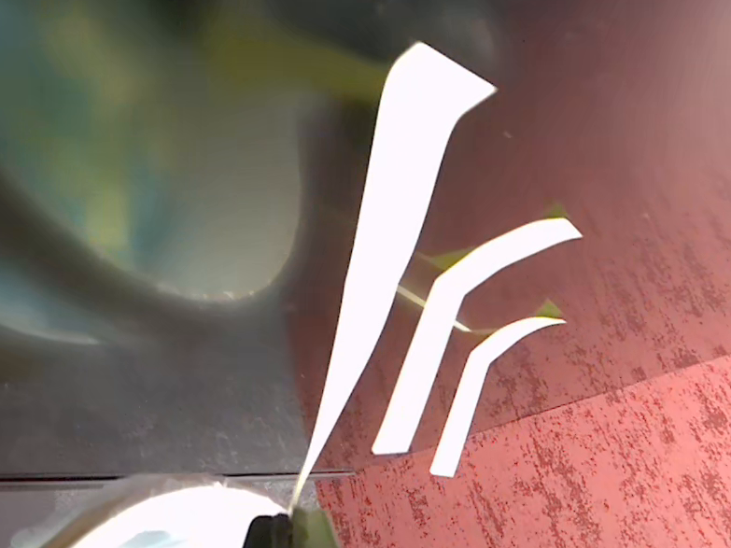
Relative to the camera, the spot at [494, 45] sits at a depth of 8.8 centimetres.
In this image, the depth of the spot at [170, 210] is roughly 10.2 centimetres.
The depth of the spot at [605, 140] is 12.5 centimetres.
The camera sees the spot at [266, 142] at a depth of 9.3 centimetres.
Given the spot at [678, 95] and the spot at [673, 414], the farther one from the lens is the spot at [673, 414].
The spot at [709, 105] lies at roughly 12.4 centimetres from the camera.
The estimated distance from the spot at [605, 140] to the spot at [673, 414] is 75.3 centimetres.
